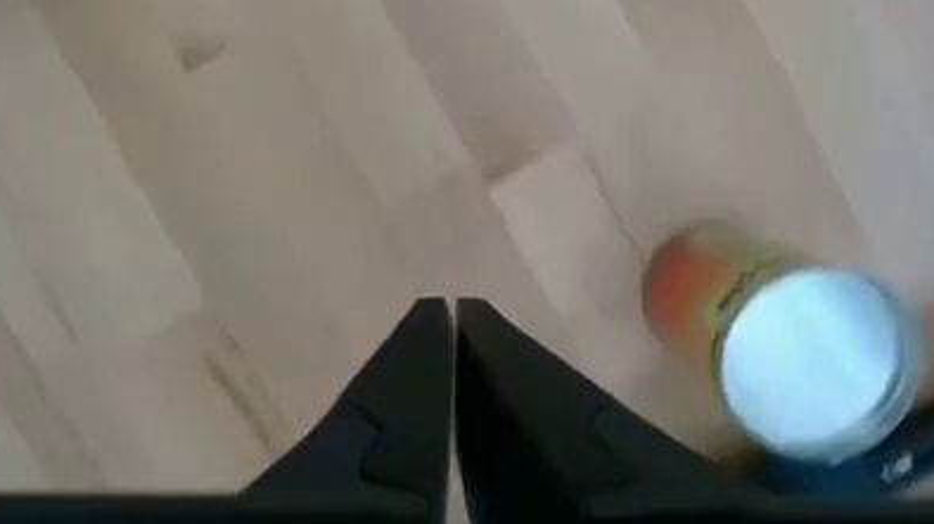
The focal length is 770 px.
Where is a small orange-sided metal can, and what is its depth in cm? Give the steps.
Location: (790, 328)
Edges: (744, 429), (808, 259)
Size in the image = √((808 - 744)² + (429 - 259)²) = 182 px
True size ≈ 6.6 cm
Depth = focal length · true size / size in the image = 770 · 6.6 / 182 = 27.9 cm
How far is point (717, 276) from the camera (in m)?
0.298
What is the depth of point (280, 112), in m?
0.360
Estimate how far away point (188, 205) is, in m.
0.368
